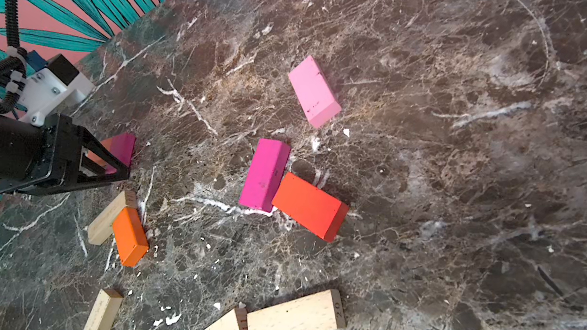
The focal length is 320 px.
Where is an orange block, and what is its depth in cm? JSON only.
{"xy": [299, 200], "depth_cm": 25.4}
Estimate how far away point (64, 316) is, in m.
0.396
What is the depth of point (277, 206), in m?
0.263
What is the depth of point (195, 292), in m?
0.300
